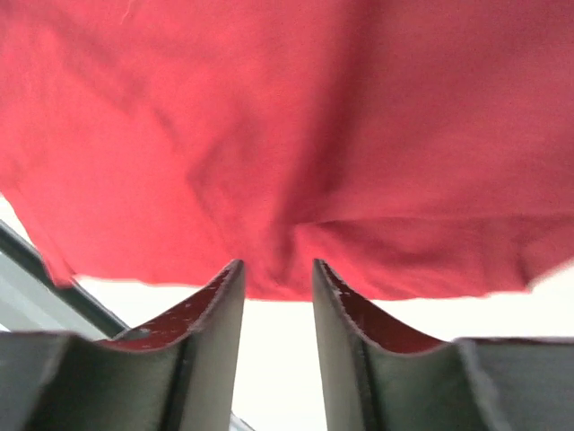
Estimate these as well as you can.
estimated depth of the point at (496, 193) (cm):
16.4
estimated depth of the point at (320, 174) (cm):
18.0
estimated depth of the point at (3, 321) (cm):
37.4
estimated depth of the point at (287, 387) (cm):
31.5
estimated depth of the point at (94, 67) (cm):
18.4
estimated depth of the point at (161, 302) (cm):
29.1
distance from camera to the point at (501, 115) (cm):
14.5
